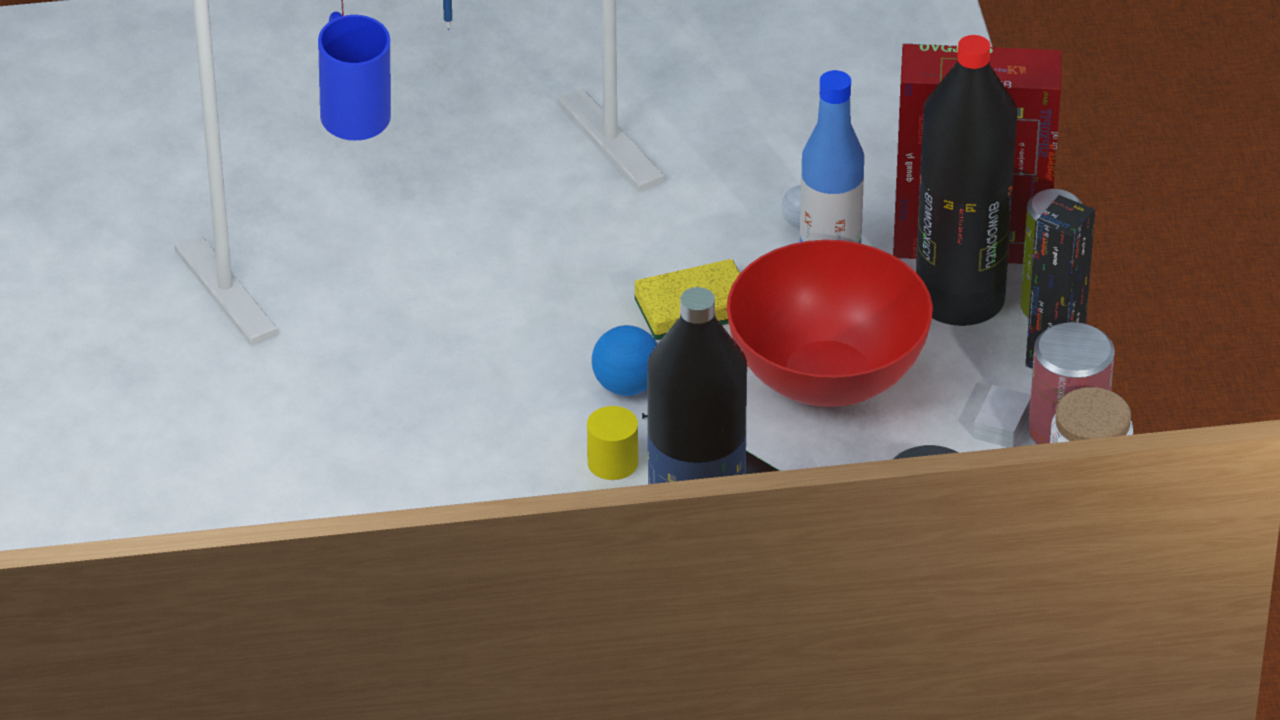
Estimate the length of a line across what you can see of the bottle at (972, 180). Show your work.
Real span ≈ 8.7 cm
Edges: (920, 178), (1012, 182)
Apparent span = √((1012 − 920)² + (182 − 178)²) = 92 px
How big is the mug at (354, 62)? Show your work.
Real span ≈ 11.8 cm
Edges: (354, 15), (354, 140)
Apparent span = 140 − 15 = 125 px
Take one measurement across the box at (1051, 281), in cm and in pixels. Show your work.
Real span ≈ 5.6 cm
Edges: (1031, 280), (1088, 285)
Apparent span = √((1088 − 1031)² + (285 − 280)²) = 57 px
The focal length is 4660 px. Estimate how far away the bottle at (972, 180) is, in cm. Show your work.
Distance = focal length × real span ÷ apparent span = 4660 × 8.7 ÷ 92 = 440.7 cm
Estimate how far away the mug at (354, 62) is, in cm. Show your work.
Distance = focal length × real span ÷ apparent span = 4660 × 11.8 ÷ 125 = 439.9 cm
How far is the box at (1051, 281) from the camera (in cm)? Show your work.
Distance = focal length × real span ÷ apparent span = 4660 × 5.6 ÷ 57 = 457.8 cm
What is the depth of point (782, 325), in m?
4.46
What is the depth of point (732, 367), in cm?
408.0
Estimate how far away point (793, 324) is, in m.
4.47
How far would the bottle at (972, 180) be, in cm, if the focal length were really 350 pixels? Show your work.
Distance = focal length × real span ÷ apparent span = 350 × 8.7 ÷ 92 = 33.1 cm
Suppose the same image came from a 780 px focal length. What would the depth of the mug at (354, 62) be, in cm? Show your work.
Distance = focal length × real span ÷ apparent span = 780 × 11.8 ÷ 125 = 73.6 cm
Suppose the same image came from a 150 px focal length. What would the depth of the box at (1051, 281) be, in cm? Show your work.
Distance = focal length × real span ÷ apparent span = 150 × 5.6 ÷ 57 = 14.7 cm
